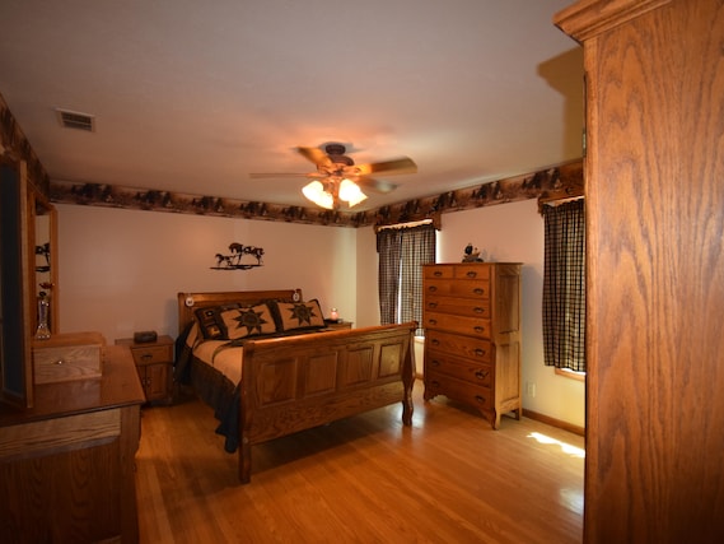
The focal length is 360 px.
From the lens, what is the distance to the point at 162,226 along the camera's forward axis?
4.18m

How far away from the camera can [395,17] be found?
4.26ft

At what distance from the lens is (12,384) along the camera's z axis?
1534 mm

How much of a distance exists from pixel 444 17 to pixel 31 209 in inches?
89.9

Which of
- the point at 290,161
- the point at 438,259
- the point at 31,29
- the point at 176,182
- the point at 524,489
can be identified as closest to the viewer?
the point at 31,29

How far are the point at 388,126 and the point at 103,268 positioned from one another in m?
3.45

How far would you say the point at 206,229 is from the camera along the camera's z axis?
14.7ft

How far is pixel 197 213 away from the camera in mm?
4397

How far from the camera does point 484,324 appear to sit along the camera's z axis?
337 centimetres

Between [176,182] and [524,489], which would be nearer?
[524,489]

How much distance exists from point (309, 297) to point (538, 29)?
4.42 m

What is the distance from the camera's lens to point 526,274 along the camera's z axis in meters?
3.65

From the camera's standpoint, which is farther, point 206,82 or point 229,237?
point 229,237

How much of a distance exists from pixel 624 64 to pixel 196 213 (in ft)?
14.8

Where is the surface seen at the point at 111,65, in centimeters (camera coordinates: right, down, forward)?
(-112, -92, 159)

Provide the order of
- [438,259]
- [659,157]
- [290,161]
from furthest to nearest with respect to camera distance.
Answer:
1. [438,259]
2. [290,161]
3. [659,157]

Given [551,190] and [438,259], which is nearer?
[551,190]

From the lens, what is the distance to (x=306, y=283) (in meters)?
5.33

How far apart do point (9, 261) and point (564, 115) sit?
2.92m

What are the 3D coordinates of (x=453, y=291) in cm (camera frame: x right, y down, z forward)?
(93, 19, 367)

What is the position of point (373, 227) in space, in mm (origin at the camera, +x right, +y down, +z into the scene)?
(170, -671, 5449)

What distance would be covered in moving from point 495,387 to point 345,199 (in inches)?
87.0

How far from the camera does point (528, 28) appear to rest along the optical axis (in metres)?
1.37
